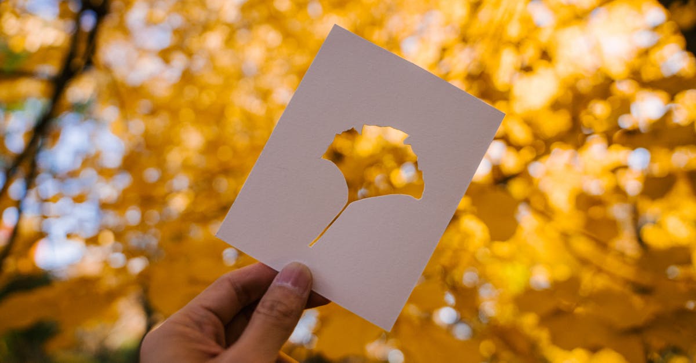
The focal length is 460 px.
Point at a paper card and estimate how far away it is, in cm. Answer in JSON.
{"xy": [319, 189], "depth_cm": 20.7}
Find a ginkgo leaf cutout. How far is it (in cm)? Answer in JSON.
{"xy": [374, 165], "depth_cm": 25.7}
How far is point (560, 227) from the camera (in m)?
0.231
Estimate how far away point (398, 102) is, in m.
0.214
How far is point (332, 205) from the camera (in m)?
0.204
